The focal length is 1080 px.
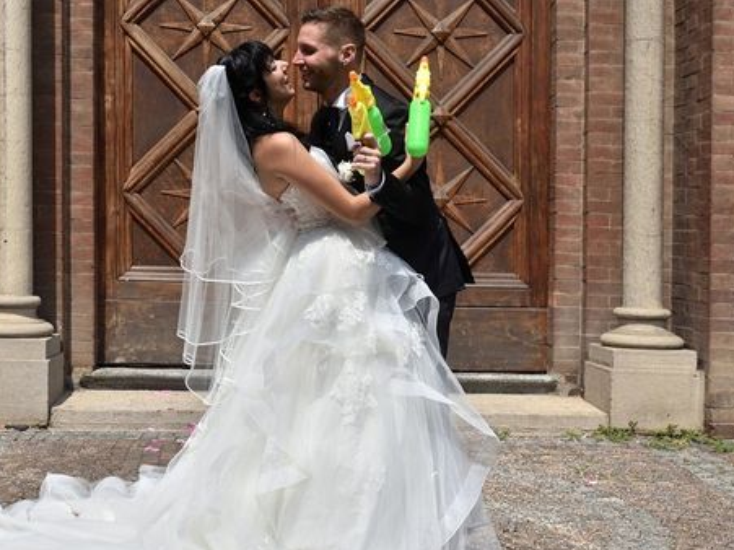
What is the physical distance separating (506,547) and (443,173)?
380 centimetres

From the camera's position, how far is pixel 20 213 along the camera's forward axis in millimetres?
7221

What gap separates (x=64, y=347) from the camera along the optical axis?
25.0 ft

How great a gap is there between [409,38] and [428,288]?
4.01m

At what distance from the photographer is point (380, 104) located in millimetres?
4178

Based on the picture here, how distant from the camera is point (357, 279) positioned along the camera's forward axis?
421 centimetres

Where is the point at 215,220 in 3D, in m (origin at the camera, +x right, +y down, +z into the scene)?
(-0.60, -0.22, 4.27)

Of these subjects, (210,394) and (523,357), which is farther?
(523,357)

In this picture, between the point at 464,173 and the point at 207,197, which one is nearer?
the point at 207,197

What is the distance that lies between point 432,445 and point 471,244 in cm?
381

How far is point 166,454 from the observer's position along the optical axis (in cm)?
636

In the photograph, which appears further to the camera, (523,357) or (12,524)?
(523,357)

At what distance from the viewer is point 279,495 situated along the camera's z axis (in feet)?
13.7

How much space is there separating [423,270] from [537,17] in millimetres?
4140

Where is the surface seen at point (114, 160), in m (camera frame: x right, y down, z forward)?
(-1.84, -0.84, 7.80)

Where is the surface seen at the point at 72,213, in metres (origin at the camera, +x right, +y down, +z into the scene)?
(-2.11, -0.44, 7.62)

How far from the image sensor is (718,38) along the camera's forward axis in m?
7.04

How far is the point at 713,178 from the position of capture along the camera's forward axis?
706cm

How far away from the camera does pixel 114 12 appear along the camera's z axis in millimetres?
7771

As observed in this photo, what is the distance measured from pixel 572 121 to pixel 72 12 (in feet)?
12.0

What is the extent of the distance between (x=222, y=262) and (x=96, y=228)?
364 centimetres
